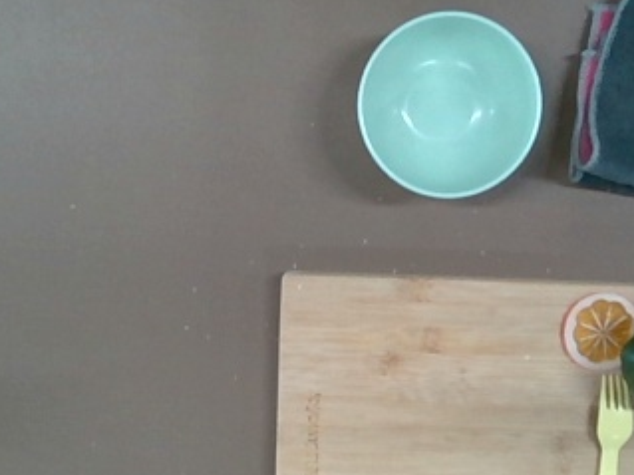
Point 263,295 sits 56.9 centimeters from the camera.
Measured in 3D, the distance from point 261,279 to point 62,446 is 19.9 centimeters.
Point 261,279 sits 56.7 centimeters from the camera.
The range from the camera to point 297,291 is 55.5 centimeters.
Taking depth into account, point 479,237 and point 297,291 are 13.9 centimeters apart.
The Euclidean distance from point 499,163 to point 263,295 measures 19.5 centimeters.
